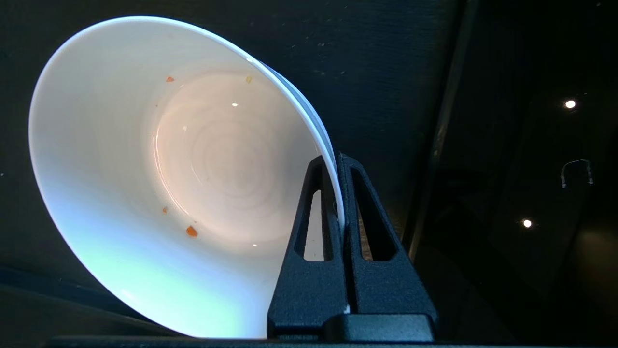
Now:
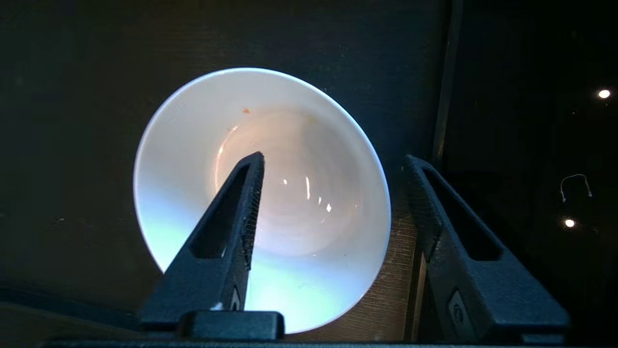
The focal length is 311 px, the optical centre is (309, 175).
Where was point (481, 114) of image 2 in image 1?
[491, 87]
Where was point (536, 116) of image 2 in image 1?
[548, 93]
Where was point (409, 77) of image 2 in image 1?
[418, 38]
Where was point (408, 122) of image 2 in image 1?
[412, 89]
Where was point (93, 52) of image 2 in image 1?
out of view
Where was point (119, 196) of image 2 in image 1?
hidden
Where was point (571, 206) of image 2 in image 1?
[571, 192]
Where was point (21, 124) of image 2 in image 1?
out of view
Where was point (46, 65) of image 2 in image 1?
out of view
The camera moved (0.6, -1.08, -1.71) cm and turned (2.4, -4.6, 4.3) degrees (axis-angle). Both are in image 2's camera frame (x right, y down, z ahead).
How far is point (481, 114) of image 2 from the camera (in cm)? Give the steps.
In image 1: (491, 87)
Lens distortion: small
With the camera's turn undone = (491, 87) rotated by (-2.4, 4.6, -4.3) degrees = (517, 82)
Shift in x = 517 - 481 = 36 px
Pixels from centre = 517 - 309 = 208 px
Depth = (focal length * move right - pixels from centre * move ahead) / shift = (311 * 0.6 - 208 * (-1.71)) / 36 = (186.6 - (-355.68)) / 36 = 542.28 / 36 = 15.1 cm
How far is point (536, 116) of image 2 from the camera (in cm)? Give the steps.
In image 1: (548, 93)
Lens distortion: small
With the camera's turn undone = (548, 93) rotated by (-2.4, 4.6, -4.3) degrees = (580, 82)
Shift in x = 580 - 536 = 44 px
Pixels from centre = 580 - 309 = 271 px
Depth = (focal length * move right - pixels from centre * move ahead) / shift = (311 * 0.6 - 271 * (-1.71)) / 44 = (186.6 - (-463.41)) / 44 = 650.01 / 44 = 14.8 cm
